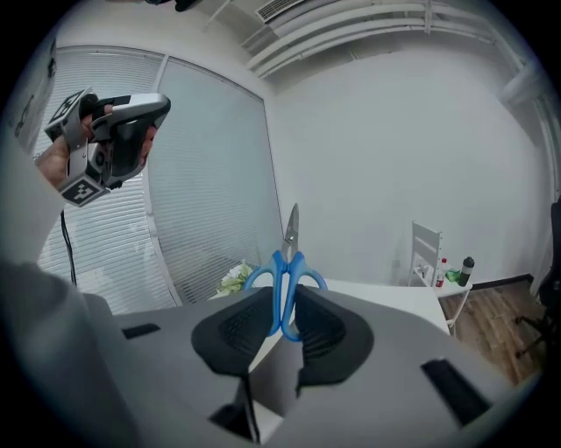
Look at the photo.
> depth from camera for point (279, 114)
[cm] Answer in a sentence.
The range from the camera to point (279, 114) is 123.9 centimeters.
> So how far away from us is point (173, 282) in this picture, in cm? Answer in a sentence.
Measured from the camera, point (173, 282) is 59.0 centimeters away.
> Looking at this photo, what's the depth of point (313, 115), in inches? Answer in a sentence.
In camera coordinates, point (313, 115) has a depth of 44.2 inches.
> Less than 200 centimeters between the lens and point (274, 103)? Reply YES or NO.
YES
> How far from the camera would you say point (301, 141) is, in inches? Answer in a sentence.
Along the camera's viewing axis, point (301, 141) is 47.7 inches out.
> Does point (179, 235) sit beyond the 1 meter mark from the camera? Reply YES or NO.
NO
